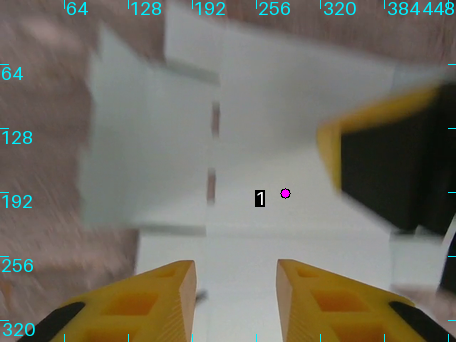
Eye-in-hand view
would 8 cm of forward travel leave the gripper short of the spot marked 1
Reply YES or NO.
YES.

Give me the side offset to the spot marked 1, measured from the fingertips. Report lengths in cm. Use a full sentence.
The left/right gap between the gripper fingers and the spot marked 1 measures 3.6 cm to the right.

